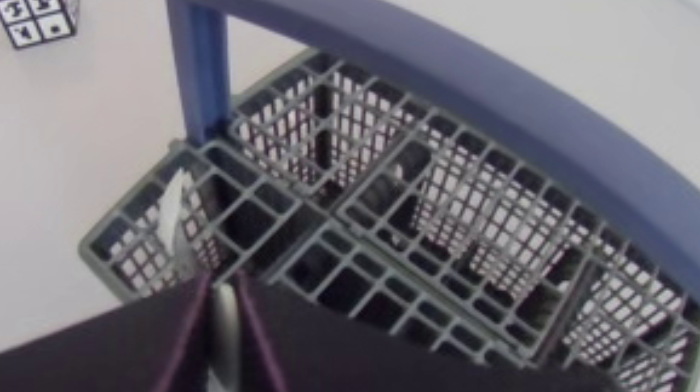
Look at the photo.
The camera sees the point at (511, 349) at a depth of one hundred seventy-nine millimetres.
As the crow flies, the point at (73, 284) to the point at (511, 349) is two hundred fifty-three millimetres.
Of the point at (153, 85) and the point at (671, 18), the one sitting further away is the point at (671, 18).
Between the point at (558, 20) and the point at (73, 284), the one that comes first in depth is the point at (73, 284).
Seen from the camera, the point at (306, 57) lies at a depth of two hundred forty-two millimetres.
The point at (211, 70) appears at a camera distance of one hundred seventy-six millimetres.
